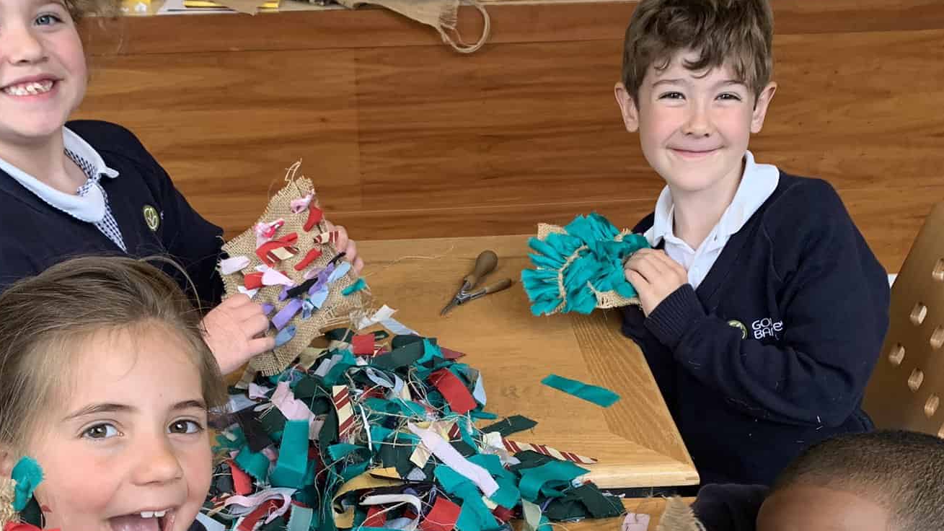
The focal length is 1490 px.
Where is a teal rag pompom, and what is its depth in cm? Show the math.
Location: (580, 265)
Edges: (528, 295), (639, 234)
Size in pixels = sqrt((639 - 528)^2 + (295 - 234)^2) = 127 px
Real size: about 15.4 cm
Depth = focal length * real size / size in pixels = 1490 * 15.4 / 127 = 180.7 cm
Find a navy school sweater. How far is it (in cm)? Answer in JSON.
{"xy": [39, 237], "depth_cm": 165.6}
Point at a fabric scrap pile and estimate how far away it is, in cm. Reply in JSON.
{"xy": [394, 488], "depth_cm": 151.2}
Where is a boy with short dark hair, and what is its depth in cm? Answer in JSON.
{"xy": [739, 246], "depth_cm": 183.5}
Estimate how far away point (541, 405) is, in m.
1.680
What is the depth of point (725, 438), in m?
1.868
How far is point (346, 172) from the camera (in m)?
3.007
